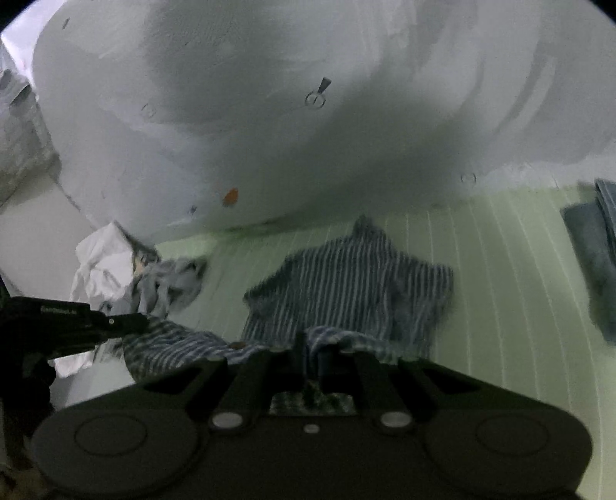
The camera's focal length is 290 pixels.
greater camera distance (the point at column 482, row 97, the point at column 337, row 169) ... the point at column 337, row 169
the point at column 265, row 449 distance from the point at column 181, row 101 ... 49.0 cm
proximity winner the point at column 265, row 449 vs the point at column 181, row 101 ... the point at column 265, row 449
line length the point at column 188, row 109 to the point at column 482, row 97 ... 45.2 cm
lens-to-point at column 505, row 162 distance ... 38.9 cm
